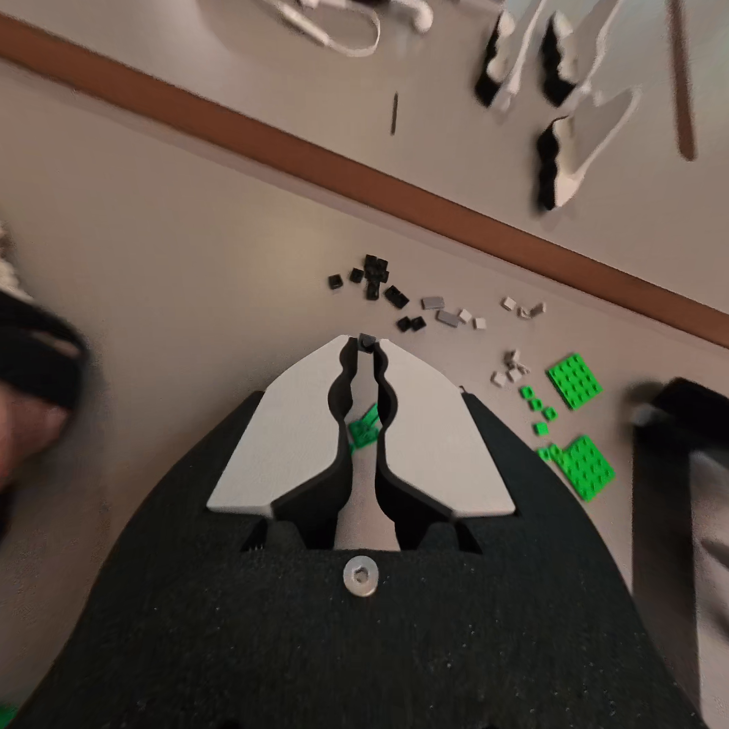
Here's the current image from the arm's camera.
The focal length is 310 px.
Is the surface at column 252, row 426 farther from the camera than the surface at column 204, row 49, or is it the other way around? The surface at column 204, row 49.
Is it the surface at column 334, row 371 or the surface at column 260, row 142 that's closer to the camera? The surface at column 334, row 371.
Guess how far the surface at column 449, row 288 is from the lens. Report lengths in centimetres. 22.7cm.
Where along the depth axis is the surface at column 327, row 653, counting from the camera? Report lengths in centimetres. 4.2cm.
Depth reading at the surface at column 494, row 130? Report lengths in centimetres. 23.7cm.
